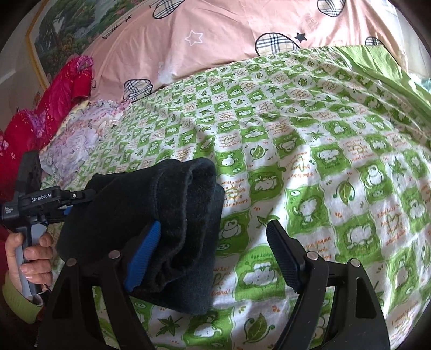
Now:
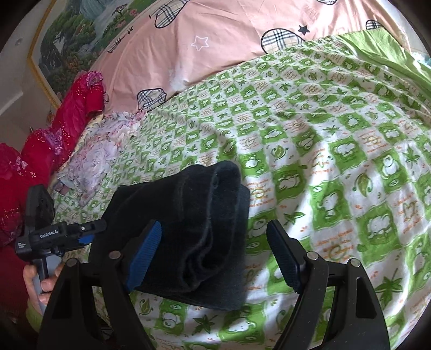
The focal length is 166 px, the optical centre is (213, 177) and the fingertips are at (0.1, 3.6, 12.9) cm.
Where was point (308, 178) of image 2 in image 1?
[286, 181]
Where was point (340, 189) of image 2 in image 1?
[320, 195]
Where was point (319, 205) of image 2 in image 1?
[296, 210]
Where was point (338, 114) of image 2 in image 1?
[324, 120]
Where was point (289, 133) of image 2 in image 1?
[270, 135]
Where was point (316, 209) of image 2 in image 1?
[293, 214]
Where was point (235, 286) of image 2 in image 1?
[202, 290]
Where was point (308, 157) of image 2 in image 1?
[288, 160]
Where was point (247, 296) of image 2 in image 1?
[214, 300]
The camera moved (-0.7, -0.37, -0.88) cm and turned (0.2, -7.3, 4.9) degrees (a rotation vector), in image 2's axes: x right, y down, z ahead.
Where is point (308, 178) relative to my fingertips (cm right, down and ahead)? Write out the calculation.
Match in image 1: (286, 181)
Lens distortion: too large to triangulate
Estimated depth ≈ 15.0 cm
Right of the camera ≈ 9.7 cm
Down from the camera ≈ 0.1 cm
Offset = (right, down, depth) - fingertips = (9.7, 0.1, 15.0) - (0.1, 3.6, 12.9) = (9.6, -3.5, 2.1) cm
If I closed now, would that point be between the fingertips? no
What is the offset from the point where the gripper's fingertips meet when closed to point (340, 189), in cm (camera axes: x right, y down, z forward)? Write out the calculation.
Match in image 1: (320, 195)
Lens distortion: too large to triangulate
Estimated depth ≈ 12.3 cm
Right of the camera ≈ 12.0 cm
Down from the camera ≈ 1.2 cm
Offset = (right, down, depth) - fingertips = (12.0, 1.2, 12.3) - (0.1, 3.6, 12.9) = (11.9, -2.4, -0.6) cm
If I closed now, would that point be between the fingertips? no
